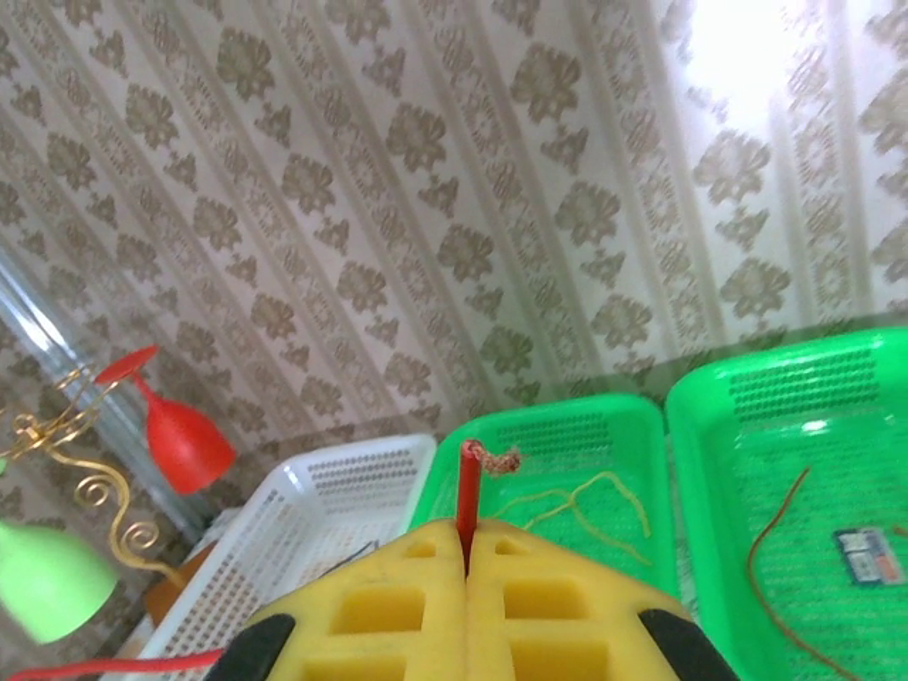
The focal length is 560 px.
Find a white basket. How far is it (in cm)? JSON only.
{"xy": [332, 500], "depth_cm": 77.5}
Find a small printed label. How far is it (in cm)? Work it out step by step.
Location: (871, 561)
Edges: (857, 530), (882, 584)
Apparent span = √((882 − 857)² + (584 − 530)²) = 60 px
Real span ≈ 4.7 cm
Depth = focal length × real span / apparent span = 560 × 4.7 / 60 = 43.9 cm
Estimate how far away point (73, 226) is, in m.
0.723
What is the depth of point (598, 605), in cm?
6.6
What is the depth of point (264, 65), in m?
0.568
